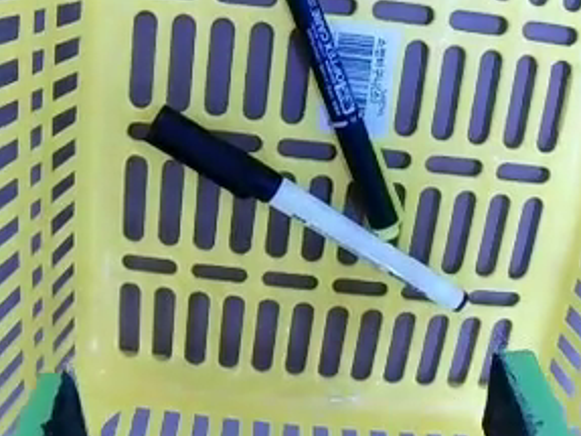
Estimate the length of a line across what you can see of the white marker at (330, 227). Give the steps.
Physical size ~ 13.4 cm
Edges: (155, 123), (461, 305)
Apparent size = sqrt((461 - 155)**2 + (305 - 123)**2) = 356 px
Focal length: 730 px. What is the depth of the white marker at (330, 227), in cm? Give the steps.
Distance = focal length * physical size / apparent size = 730 * 13.4 / 356 = 27.5 cm
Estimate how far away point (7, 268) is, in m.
0.209
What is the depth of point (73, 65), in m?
0.240
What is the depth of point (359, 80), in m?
0.256
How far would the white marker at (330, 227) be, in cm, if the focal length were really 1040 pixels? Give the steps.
Distance = focal length * physical size / apparent size = 1040 * 13.4 / 356 = 39.1 cm
